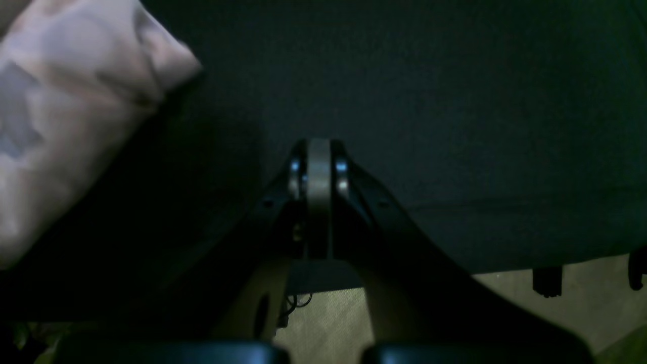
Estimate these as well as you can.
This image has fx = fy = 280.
Question: Kindly provide the distance between the surface at <228, 176> and the surface at <487, 147>. Measure in mm. Format: JSON
Answer: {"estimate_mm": 188}

Question: I'd like the distance from the camera to the surface at <228, 176>. Measure in mm. Format: JSON
Answer: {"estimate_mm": 192}

Question: How far apart are the surface at <332, 339> and the surface at <562, 87> in real space, point to point, in mm? Format: JSON
Answer: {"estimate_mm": 1060}

Question: What's the z-distance of the surface at <332, 339> from the camera, in mm? Format: JSON
Answer: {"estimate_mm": 1025}

Question: From where this photo was taken, how far away is the surface at <487, 147>, in mm? Format: JSON
Answer: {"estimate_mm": 203}

Question: I want to know how far the surface at <315, 112> is from the camera. Measure in mm. Format: JSON
Answer: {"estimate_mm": 191}

Question: Nearer to camera: the surface at <303, 322>, or the surface at <226, 37>? Format: JSON
Answer: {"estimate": "surface at <226, 37>"}

Question: So how far away from us is the surface at <562, 87> in this picture, in mm? Format: JSON
Answer: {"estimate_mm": 203}

